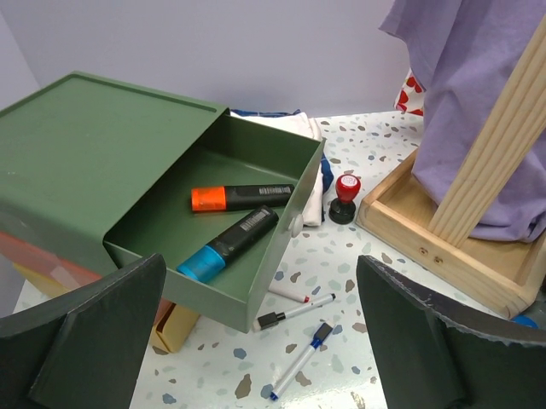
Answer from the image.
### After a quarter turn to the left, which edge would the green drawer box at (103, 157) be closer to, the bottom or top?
Bottom

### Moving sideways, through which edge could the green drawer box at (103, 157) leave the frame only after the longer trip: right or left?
Right

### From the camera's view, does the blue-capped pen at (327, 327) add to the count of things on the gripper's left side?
No

